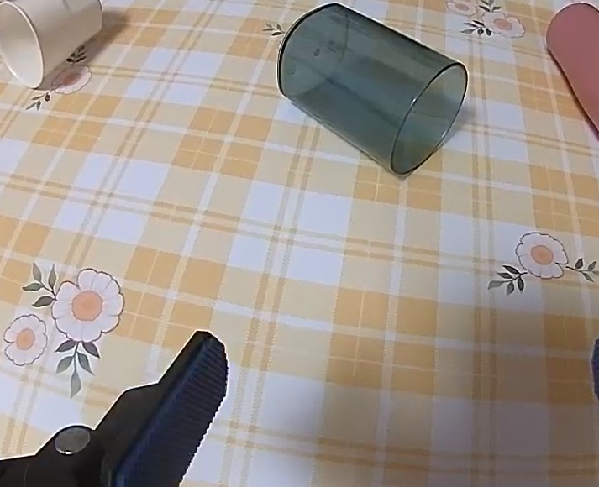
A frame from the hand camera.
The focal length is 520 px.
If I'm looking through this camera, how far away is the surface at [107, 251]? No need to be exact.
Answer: I'd say 10 in.
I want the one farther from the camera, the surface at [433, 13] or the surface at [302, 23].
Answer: The surface at [433, 13] sits farther back.
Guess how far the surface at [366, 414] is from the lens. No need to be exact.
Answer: The depth is 9 in.
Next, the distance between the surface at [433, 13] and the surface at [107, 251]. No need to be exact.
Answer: ~12 in
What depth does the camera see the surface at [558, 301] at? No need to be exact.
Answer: It's 10 in away.
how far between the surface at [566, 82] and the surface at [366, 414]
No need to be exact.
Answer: Roughly 12 in.
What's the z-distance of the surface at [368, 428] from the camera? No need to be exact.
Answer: Roughly 9 in from the viewpoint.
